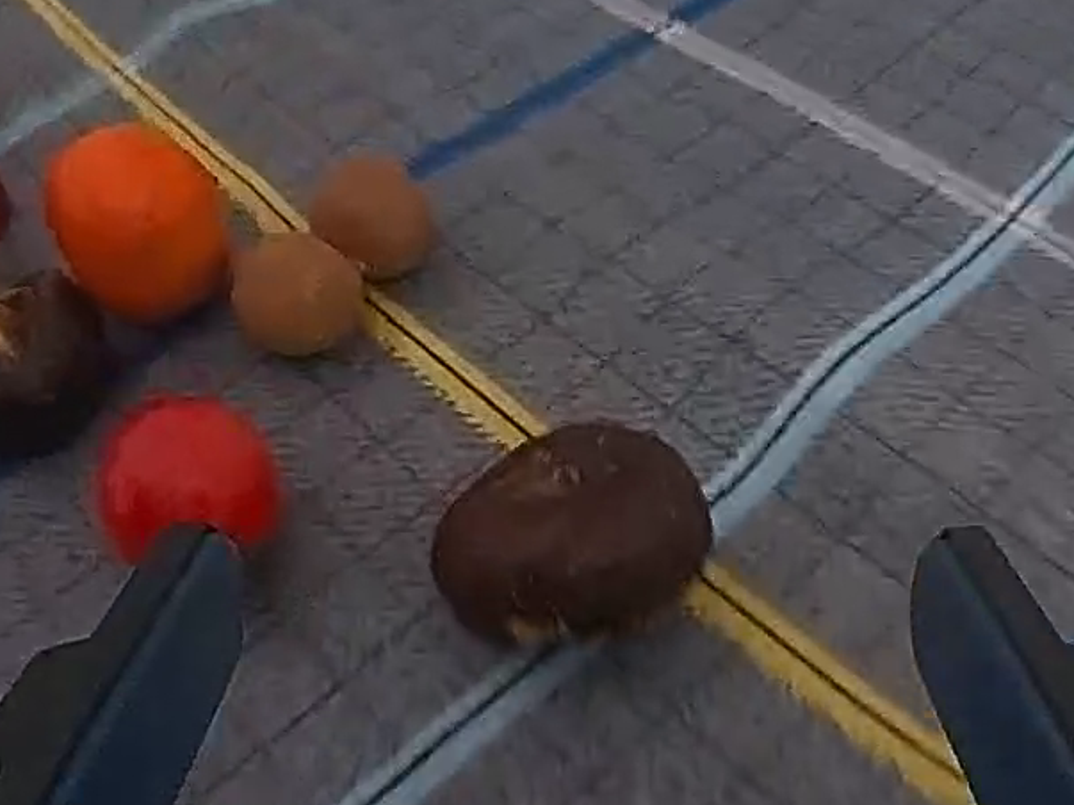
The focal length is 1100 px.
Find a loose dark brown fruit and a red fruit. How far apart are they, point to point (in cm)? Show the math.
Loose dark brown fruit: at (570, 529), depth ≈ 14.8 cm
Red fruit: at (187, 481), depth ≈ 16.2 cm
Offset in the image plane ≈ 6.0 cm
Depth offset = 16.2 − 14.8 = 1.4 cm
Total distance = √(offset in the image plane² + depth offset²) = √(6.0² + 1.4²) = 6.2 cm
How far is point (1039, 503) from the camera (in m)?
0.172
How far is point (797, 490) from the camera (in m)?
0.180
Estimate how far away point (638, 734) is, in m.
0.152
